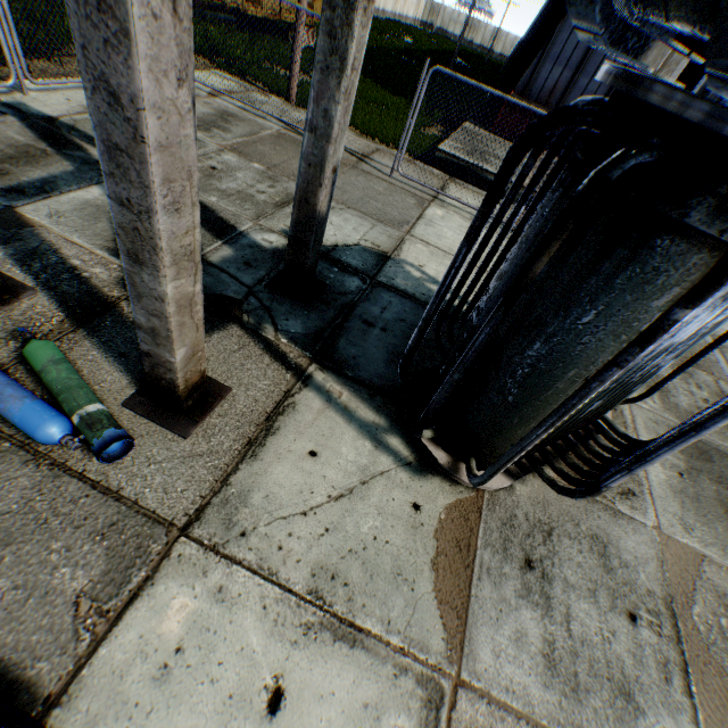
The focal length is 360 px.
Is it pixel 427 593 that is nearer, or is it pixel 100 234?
pixel 427 593

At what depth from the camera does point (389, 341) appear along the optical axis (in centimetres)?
453

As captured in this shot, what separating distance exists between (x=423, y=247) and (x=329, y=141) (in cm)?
348

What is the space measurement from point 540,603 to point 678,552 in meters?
1.86

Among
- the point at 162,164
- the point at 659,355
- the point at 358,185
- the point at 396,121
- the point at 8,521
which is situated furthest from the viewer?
the point at 396,121

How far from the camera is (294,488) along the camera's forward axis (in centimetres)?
296

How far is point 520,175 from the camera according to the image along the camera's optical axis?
9.79 ft

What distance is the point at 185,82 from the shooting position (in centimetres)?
162

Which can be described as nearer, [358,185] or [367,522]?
[367,522]

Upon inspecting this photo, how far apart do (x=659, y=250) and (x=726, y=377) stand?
6.85 m

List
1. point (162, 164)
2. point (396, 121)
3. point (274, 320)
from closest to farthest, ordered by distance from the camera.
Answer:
1. point (162, 164)
2. point (274, 320)
3. point (396, 121)

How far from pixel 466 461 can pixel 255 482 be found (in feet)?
6.01

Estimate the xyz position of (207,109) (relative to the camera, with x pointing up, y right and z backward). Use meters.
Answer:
(5.65, -3.48, -8.09)

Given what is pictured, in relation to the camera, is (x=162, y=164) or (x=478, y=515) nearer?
(x=162, y=164)

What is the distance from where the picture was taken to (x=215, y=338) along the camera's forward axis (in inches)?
149

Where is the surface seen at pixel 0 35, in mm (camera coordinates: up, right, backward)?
(4966, -5499, -5508)

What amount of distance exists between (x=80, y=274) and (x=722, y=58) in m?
4.90

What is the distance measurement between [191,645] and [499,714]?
2001mm

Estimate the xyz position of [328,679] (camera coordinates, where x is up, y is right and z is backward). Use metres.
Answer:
(-1.93, -0.22, -2.23)

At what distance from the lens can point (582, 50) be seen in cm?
1194

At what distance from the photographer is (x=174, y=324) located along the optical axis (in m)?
2.37

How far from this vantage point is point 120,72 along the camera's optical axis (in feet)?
4.73

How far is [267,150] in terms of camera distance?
7504 mm
